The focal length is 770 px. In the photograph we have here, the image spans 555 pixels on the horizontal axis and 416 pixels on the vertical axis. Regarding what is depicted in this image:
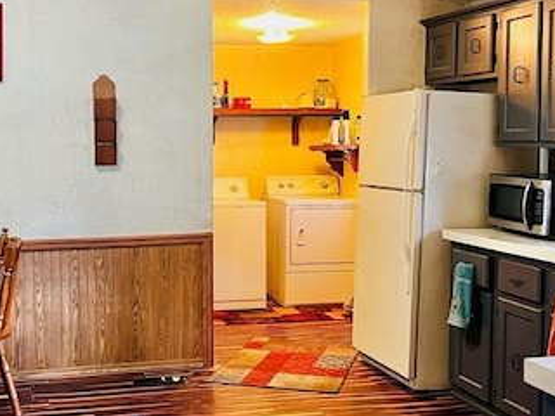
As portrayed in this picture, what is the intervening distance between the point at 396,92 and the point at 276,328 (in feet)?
6.67

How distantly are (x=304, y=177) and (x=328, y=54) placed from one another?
1.16m

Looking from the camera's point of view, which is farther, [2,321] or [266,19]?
[266,19]

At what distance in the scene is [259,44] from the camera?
6876mm

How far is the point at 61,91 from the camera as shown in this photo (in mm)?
4132

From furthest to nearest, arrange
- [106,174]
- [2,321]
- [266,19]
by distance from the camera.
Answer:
[266,19], [106,174], [2,321]

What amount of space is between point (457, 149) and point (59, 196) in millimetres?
2148

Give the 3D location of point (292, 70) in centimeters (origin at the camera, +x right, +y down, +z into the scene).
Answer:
(13, -126, 708)

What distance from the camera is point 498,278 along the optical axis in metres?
3.77

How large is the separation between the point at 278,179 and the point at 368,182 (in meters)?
2.43

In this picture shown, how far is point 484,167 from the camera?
13.9ft

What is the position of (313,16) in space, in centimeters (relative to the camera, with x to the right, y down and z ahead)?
(24, -131, 531)

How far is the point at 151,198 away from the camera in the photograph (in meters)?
4.35

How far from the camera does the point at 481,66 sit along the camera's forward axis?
14.1 ft

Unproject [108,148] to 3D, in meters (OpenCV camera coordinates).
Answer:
(-0.94, -0.33, 4.21)

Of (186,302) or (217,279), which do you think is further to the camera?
(217,279)

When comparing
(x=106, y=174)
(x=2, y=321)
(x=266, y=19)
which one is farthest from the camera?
(x=266, y=19)

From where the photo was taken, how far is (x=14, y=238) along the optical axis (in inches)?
152

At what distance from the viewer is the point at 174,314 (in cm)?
441

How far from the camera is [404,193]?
13.7 feet

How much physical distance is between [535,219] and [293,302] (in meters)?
2.95

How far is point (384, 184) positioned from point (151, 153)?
1.32m
